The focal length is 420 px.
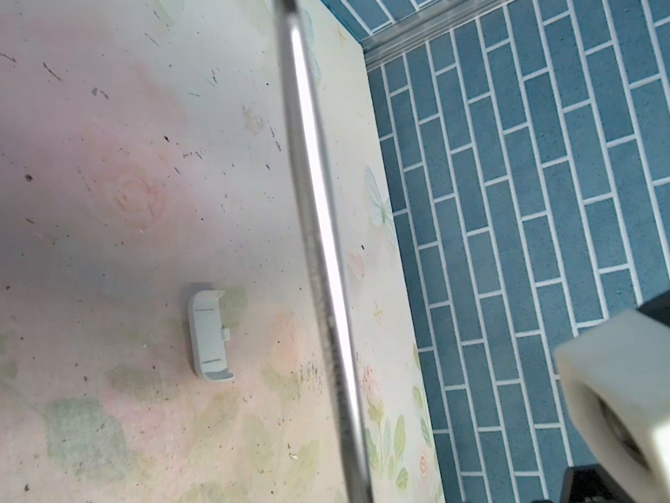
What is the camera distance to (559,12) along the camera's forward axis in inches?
23.65

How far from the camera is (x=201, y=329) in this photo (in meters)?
0.28

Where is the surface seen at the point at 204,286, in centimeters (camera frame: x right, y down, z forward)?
(-8.8, 2.4, 29.4)

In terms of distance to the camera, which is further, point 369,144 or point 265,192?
point 369,144

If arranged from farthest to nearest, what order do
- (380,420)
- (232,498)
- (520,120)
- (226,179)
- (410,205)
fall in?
(410,205) → (520,120) → (380,420) → (226,179) → (232,498)

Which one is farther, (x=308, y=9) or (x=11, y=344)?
(x=308, y=9)

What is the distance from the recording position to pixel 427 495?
0.53m

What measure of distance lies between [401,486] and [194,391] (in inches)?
12.54

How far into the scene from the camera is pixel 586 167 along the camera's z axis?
1.879 feet

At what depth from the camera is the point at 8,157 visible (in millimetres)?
211

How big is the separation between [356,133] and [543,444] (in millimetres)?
491

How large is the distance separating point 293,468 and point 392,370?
22.4 cm

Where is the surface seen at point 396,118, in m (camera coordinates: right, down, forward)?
(0.106, -0.207, 0.728)

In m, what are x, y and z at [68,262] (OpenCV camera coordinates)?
(-0.133, 0.006, 0.222)

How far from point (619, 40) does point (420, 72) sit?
28.1 centimetres

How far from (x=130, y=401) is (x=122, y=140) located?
0.14 metres

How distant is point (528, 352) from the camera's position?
0.60m

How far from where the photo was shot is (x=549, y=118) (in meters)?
0.60

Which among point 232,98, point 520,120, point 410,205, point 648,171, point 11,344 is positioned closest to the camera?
point 11,344

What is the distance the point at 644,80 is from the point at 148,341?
0.64 meters

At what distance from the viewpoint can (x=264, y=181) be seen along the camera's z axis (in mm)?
378

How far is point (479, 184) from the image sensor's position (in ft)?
2.13
